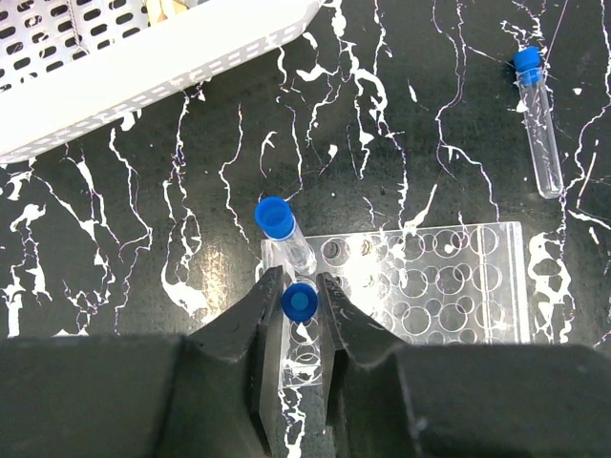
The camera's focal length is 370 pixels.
Prompt: By how much should the gripper move forward to bring its tips level with the white perforated basket seen at [64, 88] (mm)? Number only.
Response: 24

Prompt: fingertips to the blue cap seen at [274, 218], forward component along the gripper's axis only (mm)? Number only.
Response: 5

Prompt: Tell me the sideways offset of the blue cap seen at [274, 218] relative to the end effector. Report lengths in mm. Number only. Positive means right.
Response: -9

Prompt: lateral offset of the white perforated basket seen at [64, 88] from the end effector's fingertips. Report lengths in mm. Number only. Positive means right.
Response: -72

